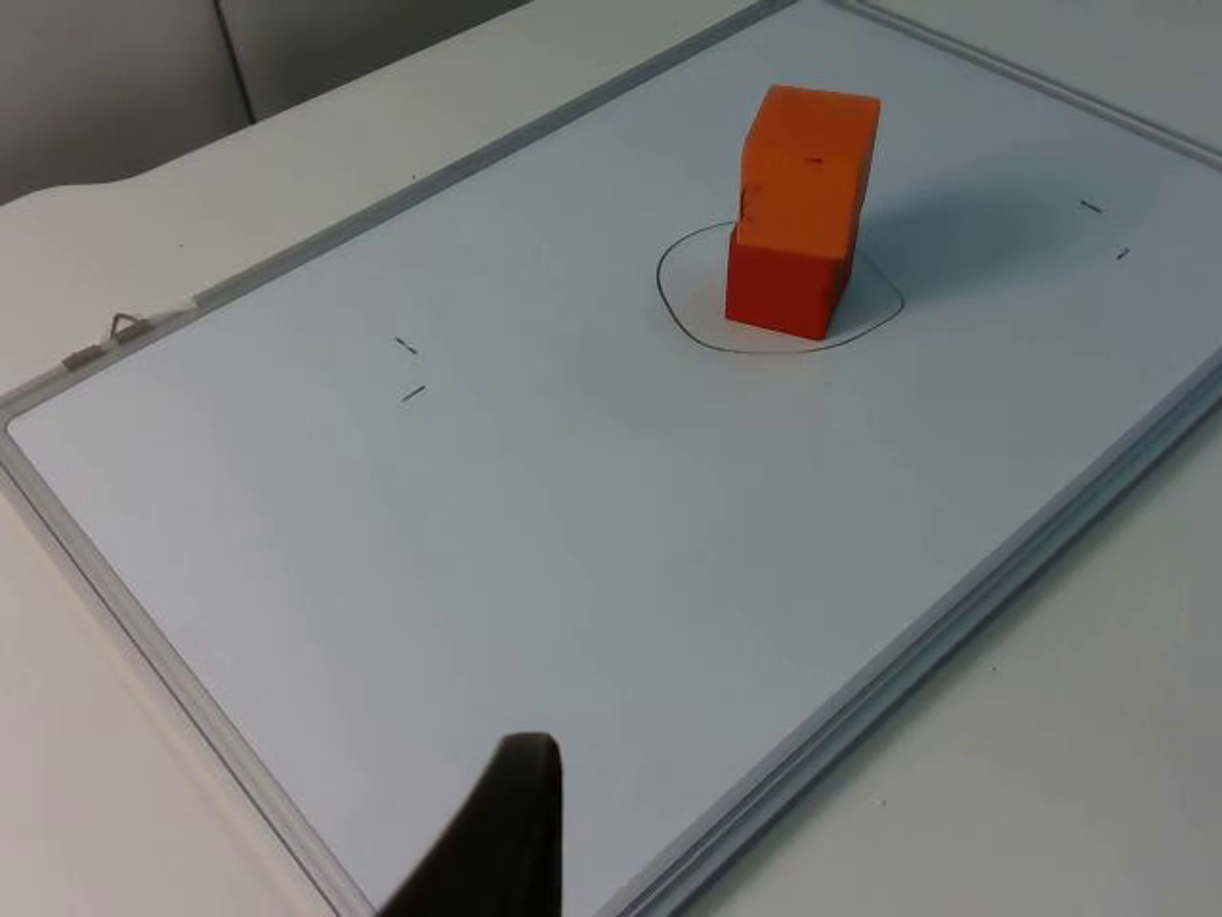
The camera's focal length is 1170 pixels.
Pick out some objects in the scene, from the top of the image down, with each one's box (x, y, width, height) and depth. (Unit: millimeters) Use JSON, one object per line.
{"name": "whiteboard", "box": [4, 2, 1218, 913], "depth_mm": 518}
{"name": "orange block", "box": [726, 86, 154, 254], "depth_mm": 490}
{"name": "red block", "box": [726, 227, 126, 113], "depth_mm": 546}

